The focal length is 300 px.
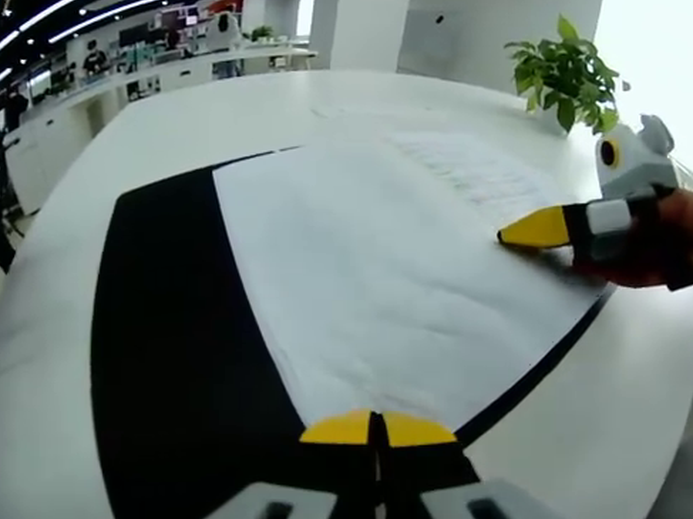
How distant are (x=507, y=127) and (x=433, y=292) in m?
0.58

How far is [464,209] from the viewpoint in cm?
23.8

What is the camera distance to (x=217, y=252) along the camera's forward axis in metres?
0.19

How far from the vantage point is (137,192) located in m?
0.25

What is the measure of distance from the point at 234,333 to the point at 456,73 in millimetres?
3313

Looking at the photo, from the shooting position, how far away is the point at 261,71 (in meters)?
3.98

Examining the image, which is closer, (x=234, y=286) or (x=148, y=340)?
(x=148, y=340)

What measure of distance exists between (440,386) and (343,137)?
0.33 metres

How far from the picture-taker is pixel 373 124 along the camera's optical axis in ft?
1.37

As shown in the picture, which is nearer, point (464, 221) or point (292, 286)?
point (292, 286)

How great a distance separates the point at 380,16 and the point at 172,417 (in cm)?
315.5

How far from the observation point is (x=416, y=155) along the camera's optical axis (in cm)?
31.4

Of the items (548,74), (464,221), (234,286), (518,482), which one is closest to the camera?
(518,482)

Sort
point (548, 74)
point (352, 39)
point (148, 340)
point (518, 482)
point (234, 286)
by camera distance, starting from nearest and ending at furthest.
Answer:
point (518, 482)
point (148, 340)
point (234, 286)
point (548, 74)
point (352, 39)

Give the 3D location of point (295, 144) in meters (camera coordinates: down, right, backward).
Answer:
(-0.137, -0.063, -0.336)

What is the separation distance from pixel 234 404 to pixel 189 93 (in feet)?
2.71

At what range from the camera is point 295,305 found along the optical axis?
16.2 centimetres

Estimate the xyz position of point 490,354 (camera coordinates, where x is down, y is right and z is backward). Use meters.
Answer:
(0.050, 0.076, -0.140)

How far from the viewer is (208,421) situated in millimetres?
111

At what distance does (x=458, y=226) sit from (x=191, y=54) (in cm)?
440.9

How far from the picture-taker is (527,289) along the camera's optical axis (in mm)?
173

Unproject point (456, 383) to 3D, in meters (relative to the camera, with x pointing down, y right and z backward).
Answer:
(0.060, 0.052, -0.129)

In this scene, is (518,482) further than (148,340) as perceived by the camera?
No
